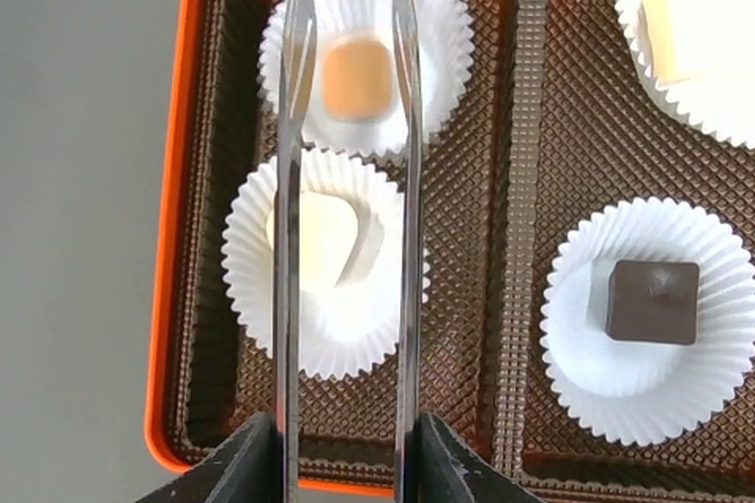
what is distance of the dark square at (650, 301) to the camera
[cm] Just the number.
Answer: 19.8
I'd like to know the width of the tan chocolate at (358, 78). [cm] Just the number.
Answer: 2.5
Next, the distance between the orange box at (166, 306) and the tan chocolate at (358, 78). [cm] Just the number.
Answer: 10.4
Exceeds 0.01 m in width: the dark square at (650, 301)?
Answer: yes
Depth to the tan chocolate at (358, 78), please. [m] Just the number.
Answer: 0.216
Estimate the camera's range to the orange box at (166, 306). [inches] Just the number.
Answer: 7.4
